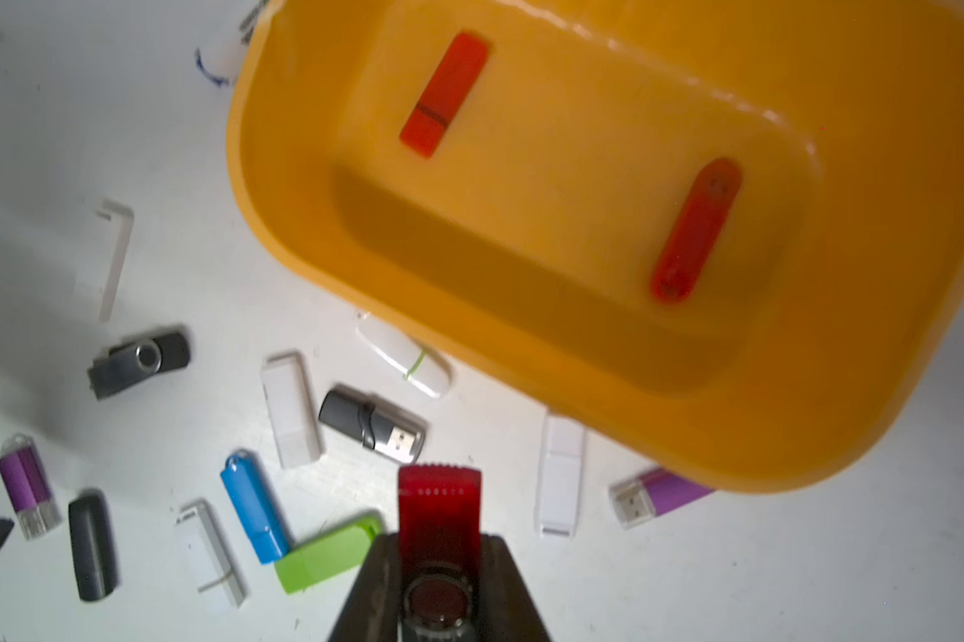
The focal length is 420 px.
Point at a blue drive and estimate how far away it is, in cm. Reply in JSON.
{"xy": [240, 478], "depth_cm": 21.5}
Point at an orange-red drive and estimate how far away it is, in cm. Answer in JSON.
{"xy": [453, 78], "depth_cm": 19.5}
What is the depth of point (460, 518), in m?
0.073
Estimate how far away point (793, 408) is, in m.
0.159
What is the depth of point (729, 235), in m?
0.193
